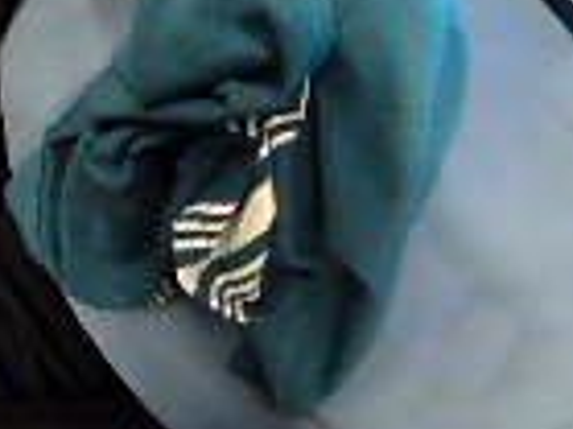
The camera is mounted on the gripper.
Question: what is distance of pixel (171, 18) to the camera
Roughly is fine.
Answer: The camera is separated from pixel (171, 18) by 4in.

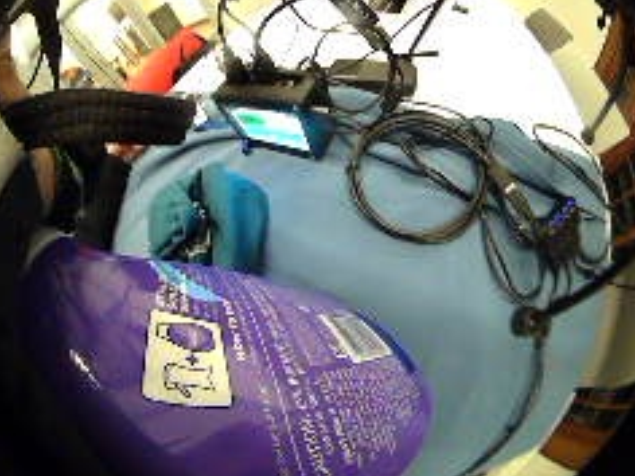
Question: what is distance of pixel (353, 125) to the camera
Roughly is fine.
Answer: The camera is separated from pixel (353, 125) by 9in.

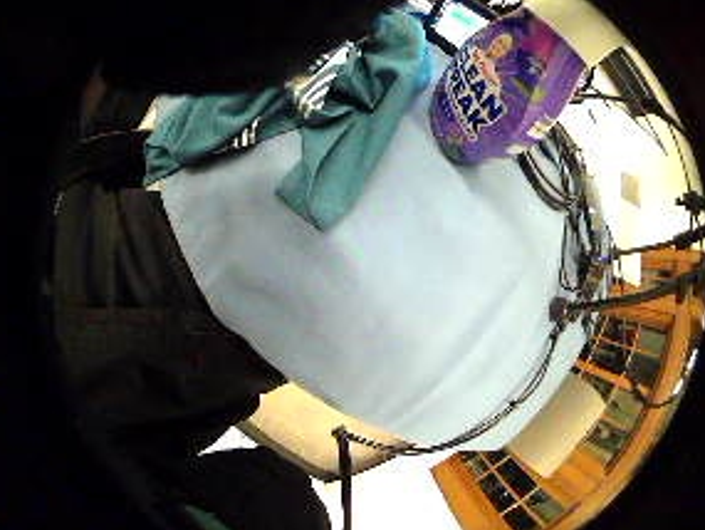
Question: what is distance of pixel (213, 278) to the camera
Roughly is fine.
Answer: The camera is separated from pixel (213, 278) by 5in.

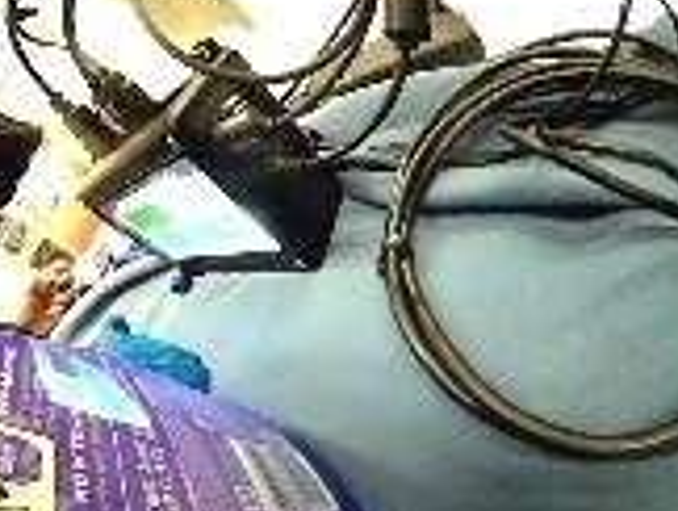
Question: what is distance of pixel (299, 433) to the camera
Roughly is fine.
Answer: The camera is separated from pixel (299, 433) by 4in.

